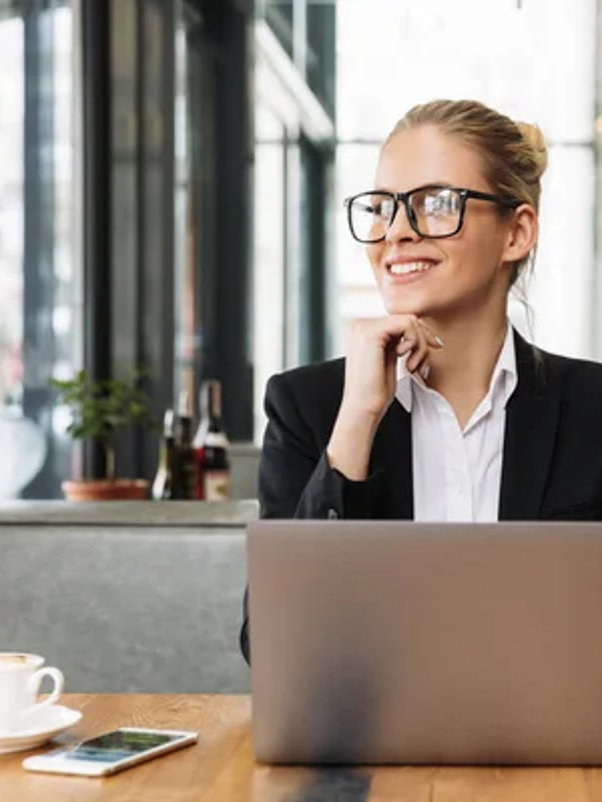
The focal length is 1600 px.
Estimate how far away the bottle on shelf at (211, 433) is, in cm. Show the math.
Edge pixels: (208, 380), (213, 501)
Physical span: about 27.8 cm
Span in pixels = sqrt((213 - 208)^2 + (501 - 380)^2) = 121 px
Depth = focal length * physical span / span in pixels = 1600 * 27.8 / 121 = 367.6 cm
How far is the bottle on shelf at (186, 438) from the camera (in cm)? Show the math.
Edge pixels: (185, 391), (187, 499)
Physical span: about 25.2 cm
Span in pixels = sqrt((187 - 185)^2 + (499 - 391)^2) = 108 px
Depth = focal length * physical span / span in pixels = 1600 * 25.2 / 108 = 373.3 cm
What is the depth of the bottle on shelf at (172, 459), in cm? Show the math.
Edge pixels: (172, 409), (172, 500)
Physical span: about 20.8 cm
Span in pixels = 500 - 409 = 91 px
Depth = focal length * physical span / span in pixels = 1600 * 20.8 / 91 = 365.7 cm
